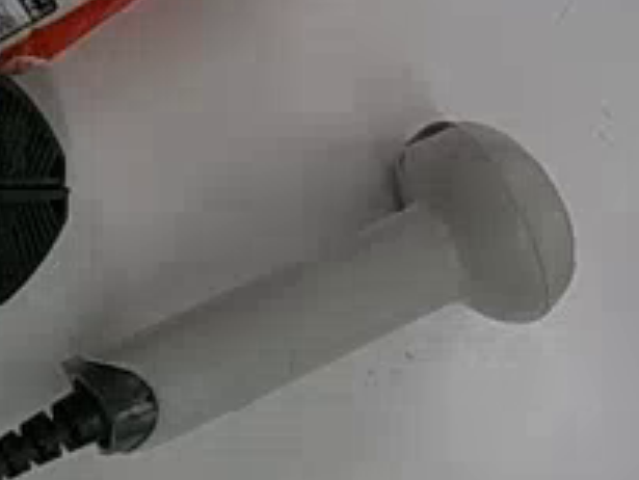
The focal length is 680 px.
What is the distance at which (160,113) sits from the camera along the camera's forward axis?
221 millimetres

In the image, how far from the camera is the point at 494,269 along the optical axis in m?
0.188

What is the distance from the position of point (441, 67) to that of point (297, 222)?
9.8 centimetres

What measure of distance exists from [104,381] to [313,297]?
2.24 inches

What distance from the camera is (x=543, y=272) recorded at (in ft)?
0.609

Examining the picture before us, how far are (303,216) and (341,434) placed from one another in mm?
77

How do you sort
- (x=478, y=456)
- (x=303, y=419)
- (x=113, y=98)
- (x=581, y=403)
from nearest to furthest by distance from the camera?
(x=113, y=98) < (x=303, y=419) < (x=478, y=456) < (x=581, y=403)

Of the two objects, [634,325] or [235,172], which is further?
[634,325]

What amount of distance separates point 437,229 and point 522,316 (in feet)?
0.116

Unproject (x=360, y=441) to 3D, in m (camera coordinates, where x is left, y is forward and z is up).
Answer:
(-0.014, 0.246, -0.070)

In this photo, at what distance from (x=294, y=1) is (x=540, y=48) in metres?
0.128

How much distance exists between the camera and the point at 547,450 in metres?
0.289

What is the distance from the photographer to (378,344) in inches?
9.97

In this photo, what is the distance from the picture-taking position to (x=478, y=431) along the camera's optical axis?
27.2 centimetres

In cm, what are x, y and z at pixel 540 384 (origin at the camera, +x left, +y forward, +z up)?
(-9.0, 29.1, -5.9)

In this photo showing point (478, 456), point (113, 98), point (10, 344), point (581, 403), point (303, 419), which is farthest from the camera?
point (581, 403)

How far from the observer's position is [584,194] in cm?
31.7

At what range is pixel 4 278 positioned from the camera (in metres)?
0.178

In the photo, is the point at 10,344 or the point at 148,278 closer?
the point at 10,344

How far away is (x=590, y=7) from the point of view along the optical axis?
0.334 meters

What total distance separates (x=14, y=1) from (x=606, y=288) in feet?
0.884

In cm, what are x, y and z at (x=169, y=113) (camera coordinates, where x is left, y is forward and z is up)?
(5.0, 22.2, 4.3)

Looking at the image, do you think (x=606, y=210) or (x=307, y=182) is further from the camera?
(x=606, y=210)
